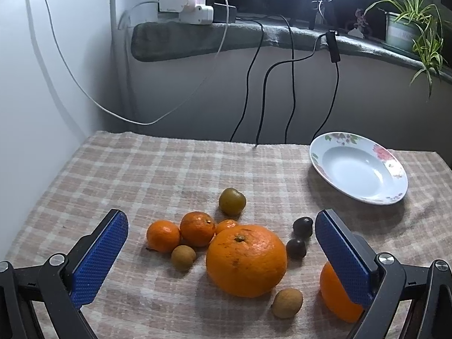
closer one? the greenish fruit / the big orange the big orange
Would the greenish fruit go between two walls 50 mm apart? yes
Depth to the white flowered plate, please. 330 mm
